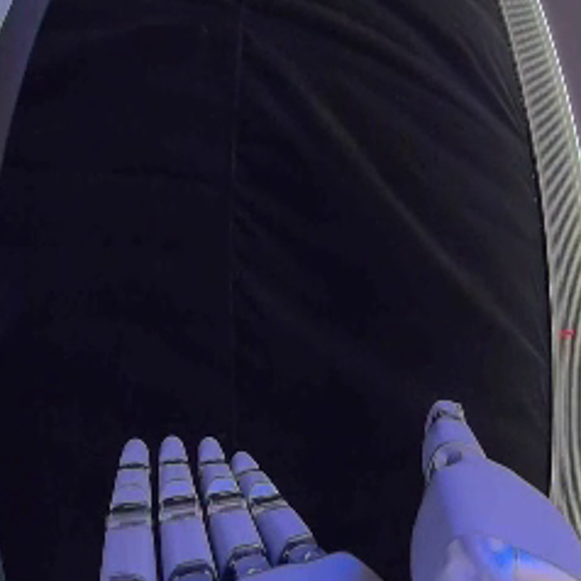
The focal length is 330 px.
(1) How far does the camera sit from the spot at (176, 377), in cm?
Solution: ~57.9 cm
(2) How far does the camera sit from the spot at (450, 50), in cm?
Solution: ~112.9 cm
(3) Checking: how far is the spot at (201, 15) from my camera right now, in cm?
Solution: ~72.2 cm
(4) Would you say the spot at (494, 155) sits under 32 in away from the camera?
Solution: No
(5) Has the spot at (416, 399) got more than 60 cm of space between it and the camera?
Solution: Yes
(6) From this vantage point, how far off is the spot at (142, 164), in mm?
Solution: ~605 mm
